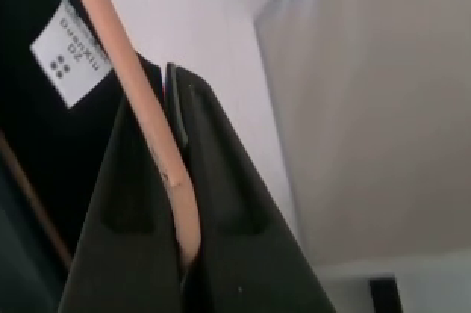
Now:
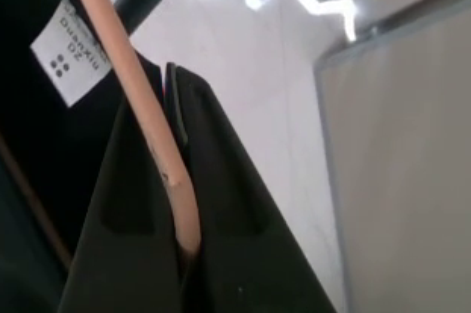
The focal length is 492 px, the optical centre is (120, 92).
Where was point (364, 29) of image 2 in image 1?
out of view
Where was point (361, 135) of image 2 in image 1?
[300, 76]
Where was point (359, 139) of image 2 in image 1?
[299, 81]
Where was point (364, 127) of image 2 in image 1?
[302, 69]
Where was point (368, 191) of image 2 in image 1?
[311, 125]
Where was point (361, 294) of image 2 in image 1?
[314, 222]
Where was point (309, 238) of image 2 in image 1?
[263, 177]
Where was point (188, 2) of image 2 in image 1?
out of view
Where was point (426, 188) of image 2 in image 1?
[358, 110]
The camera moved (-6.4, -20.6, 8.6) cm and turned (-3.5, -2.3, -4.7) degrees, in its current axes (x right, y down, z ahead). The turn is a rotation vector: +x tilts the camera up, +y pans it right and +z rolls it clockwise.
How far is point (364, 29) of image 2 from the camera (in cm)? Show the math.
Match in image 1: out of view, so can't triangulate
Depth ≈ 154.2 cm
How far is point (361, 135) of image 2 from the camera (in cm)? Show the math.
Match in image 1: (300, 76)
Lens distortion: small
Corrected for the turn = (300, 76) rotated by (3.5, 2.3, 4.7) degrees = (325, 61)
Shift in y = 61 − 135 = -74 px
Pixels from centre = 61 − 92 = -31 px
Depth = (focal length × move down − pixels from centre × move ahead) ÷ shift = (492 × (-20.6) − (-31) × 8.6) ÷ (-74) = (-10135.2 − (-266.6)) ÷ (-74) = -9868.6 ÷ (-74) = 133.4 cm
